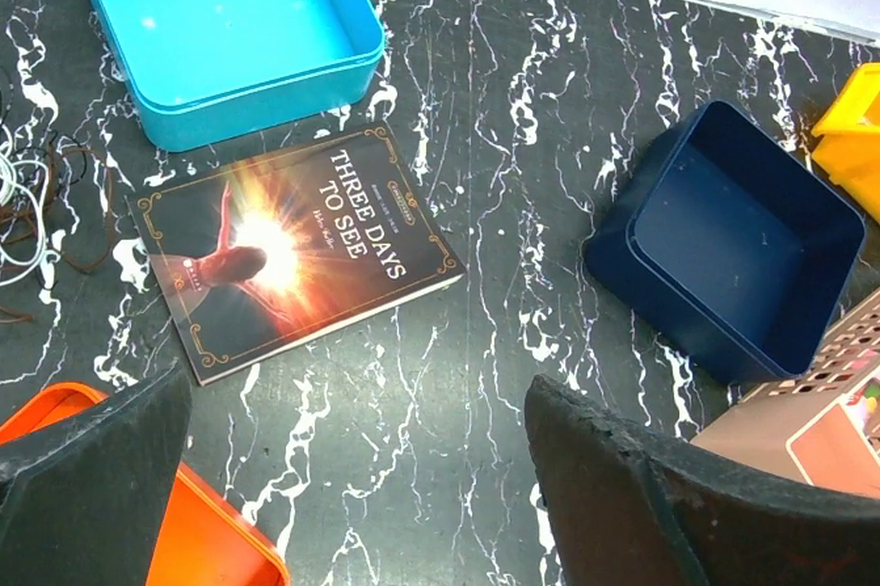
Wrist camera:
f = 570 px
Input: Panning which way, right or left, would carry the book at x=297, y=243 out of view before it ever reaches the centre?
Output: right
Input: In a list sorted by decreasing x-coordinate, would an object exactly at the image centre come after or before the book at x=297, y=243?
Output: before
